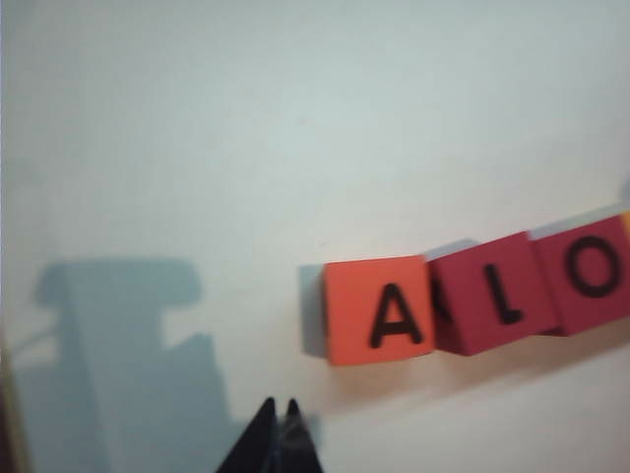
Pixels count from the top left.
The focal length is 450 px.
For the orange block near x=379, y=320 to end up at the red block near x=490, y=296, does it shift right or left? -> right
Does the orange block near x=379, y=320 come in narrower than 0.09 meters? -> yes
